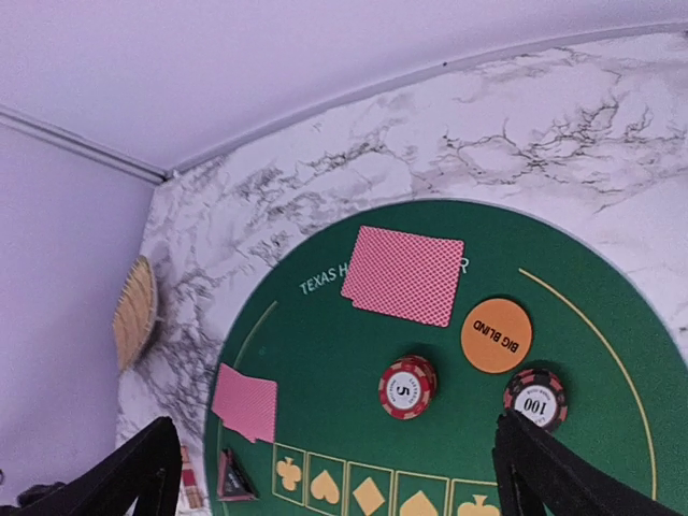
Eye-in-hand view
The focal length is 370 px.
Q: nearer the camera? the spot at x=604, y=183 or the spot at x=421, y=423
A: The spot at x=604, y=183.
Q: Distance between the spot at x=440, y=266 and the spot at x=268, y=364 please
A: Approx. 19.7 centimeters.
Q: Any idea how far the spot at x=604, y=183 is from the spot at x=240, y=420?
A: Approx. 39.4 centimeters.
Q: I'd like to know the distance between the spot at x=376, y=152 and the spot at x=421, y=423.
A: Approx. 23.8 centimeters.
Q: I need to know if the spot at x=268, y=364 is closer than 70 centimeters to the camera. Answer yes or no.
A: Yes.
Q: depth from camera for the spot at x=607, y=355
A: Approx. 17.4 centimeters.
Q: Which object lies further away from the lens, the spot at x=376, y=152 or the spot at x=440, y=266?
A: The spot at x=376, y=152.
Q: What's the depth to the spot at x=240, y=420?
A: Approx. 35.9 centimeters.
